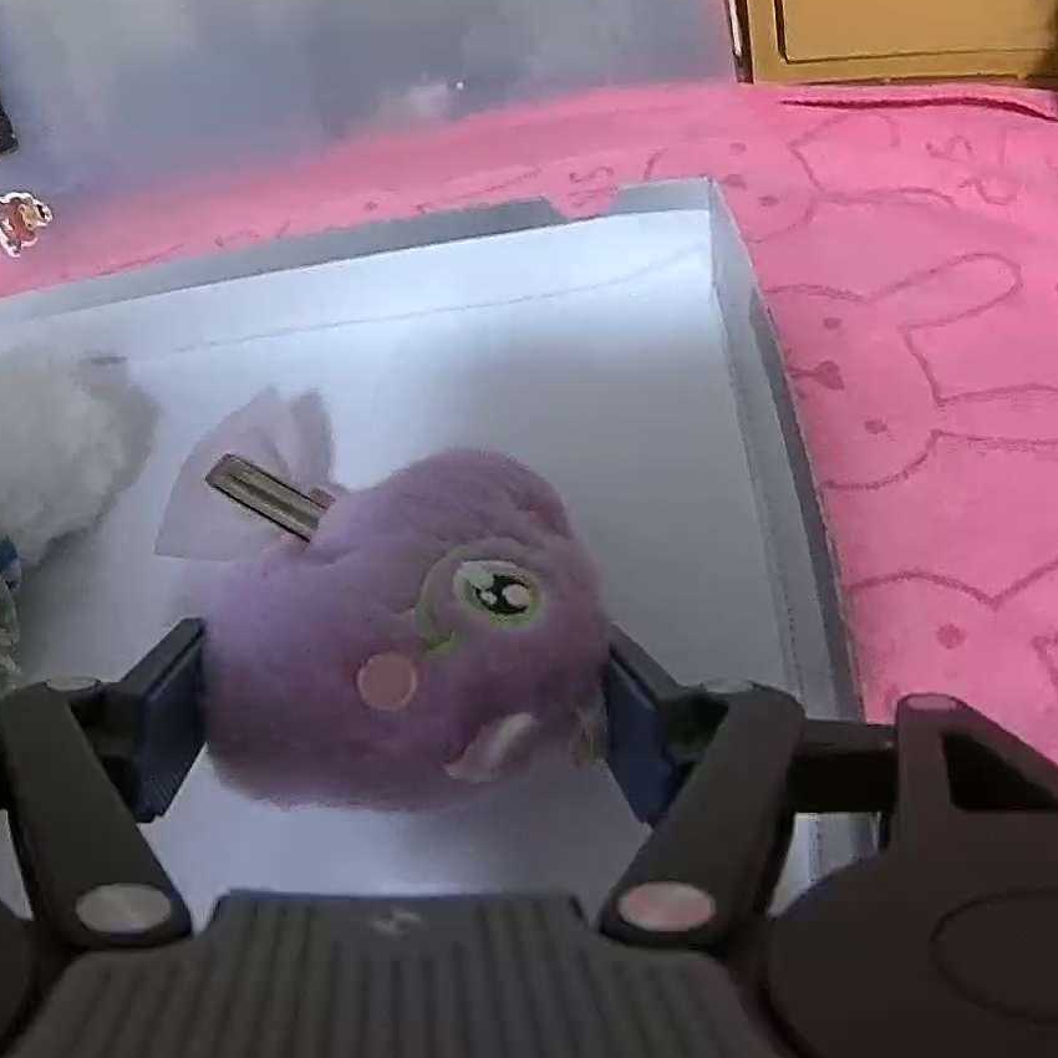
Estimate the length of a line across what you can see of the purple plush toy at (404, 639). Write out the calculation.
Real size ≈ 5.7 cm
Edges: (203, 699), (598, 582)
Size in pixels = sqrt((598 - 203)^2 + (699 - 582)^2) = 412 px
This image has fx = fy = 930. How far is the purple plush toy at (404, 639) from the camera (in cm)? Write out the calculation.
Depth = focal length * real size / size in pixels = 930 * 5.7 / 412 = 12.9 cm
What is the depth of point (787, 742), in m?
0.08
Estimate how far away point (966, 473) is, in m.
0.19
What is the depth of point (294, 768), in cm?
11.7
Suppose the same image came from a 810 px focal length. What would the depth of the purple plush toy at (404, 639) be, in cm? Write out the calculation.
Depth = focal length * real size / size in pixels = 810 * 5.7 / 412 = 11.2 cm
